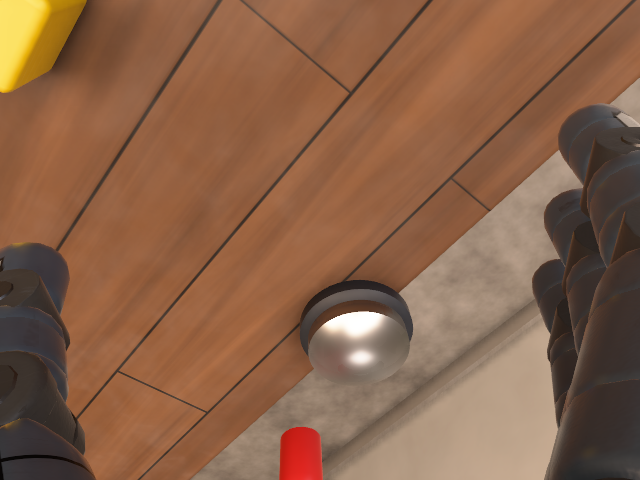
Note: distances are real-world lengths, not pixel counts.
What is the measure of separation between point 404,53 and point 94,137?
21.9cm

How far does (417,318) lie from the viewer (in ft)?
5.147

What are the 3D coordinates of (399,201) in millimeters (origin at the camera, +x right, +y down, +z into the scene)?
(61, -30, 376)

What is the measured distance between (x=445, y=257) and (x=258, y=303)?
110.8cm

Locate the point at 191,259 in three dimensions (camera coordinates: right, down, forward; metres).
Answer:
(-0.104, 0.016, 0.397)

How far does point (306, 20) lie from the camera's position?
30.6 cm

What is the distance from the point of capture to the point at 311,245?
0.394 m

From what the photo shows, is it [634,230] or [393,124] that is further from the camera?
[393,124]

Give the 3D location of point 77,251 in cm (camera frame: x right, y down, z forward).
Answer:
(-19.2, 0.9, 38.8)

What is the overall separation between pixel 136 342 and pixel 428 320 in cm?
125.7

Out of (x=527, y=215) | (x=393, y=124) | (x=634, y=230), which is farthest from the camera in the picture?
(x=527, y=215)

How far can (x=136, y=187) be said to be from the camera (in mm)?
361

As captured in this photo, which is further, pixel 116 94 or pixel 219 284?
pixel 219 284

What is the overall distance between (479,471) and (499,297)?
0.512 meters

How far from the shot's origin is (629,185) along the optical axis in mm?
85

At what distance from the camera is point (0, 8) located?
0.242m

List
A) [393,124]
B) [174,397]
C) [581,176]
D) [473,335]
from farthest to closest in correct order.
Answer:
[473,335]
[174,397]
[393,124]
[581,176]

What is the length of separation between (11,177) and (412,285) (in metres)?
1.265

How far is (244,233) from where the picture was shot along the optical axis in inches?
15.18

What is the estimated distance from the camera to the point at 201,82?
32.3cm

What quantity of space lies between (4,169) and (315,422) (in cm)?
165.5

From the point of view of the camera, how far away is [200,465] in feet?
1.777

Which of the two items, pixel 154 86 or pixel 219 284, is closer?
pixel 154 86
